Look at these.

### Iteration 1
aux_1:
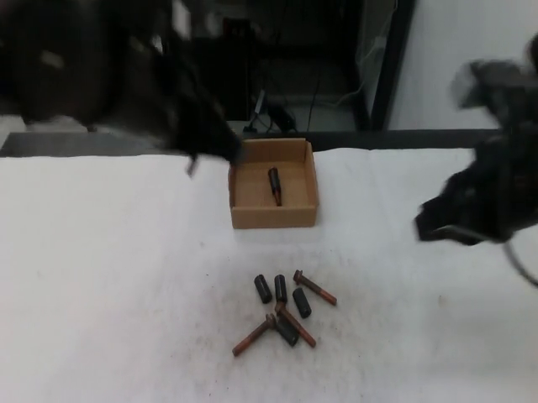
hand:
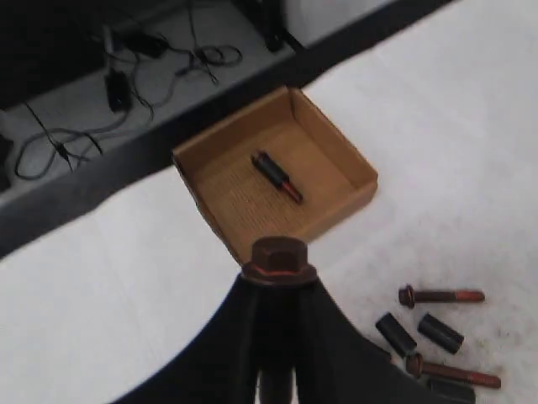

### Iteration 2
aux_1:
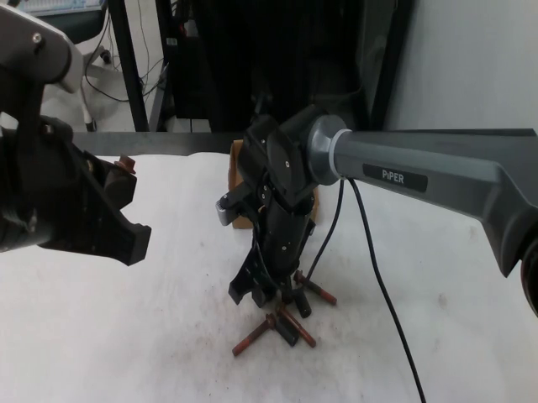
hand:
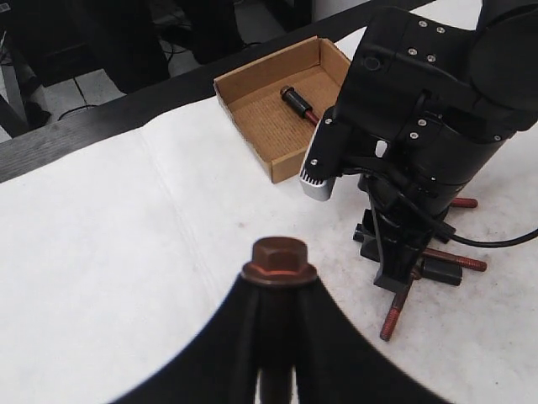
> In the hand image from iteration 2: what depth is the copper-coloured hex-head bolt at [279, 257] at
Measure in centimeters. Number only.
10.8
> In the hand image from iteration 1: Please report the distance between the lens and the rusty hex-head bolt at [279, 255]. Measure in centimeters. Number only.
10.8
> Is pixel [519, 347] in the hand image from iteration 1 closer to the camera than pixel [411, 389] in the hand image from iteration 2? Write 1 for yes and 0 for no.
0
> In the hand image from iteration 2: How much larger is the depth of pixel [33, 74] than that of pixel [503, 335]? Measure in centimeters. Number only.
129.7
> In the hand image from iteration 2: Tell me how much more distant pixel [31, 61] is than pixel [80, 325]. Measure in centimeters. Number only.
117.3
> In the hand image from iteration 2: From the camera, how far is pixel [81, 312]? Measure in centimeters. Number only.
39.4
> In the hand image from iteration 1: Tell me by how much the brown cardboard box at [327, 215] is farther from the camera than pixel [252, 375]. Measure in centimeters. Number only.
29.7
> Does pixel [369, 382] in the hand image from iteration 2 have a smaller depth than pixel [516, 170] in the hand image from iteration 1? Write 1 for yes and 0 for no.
1
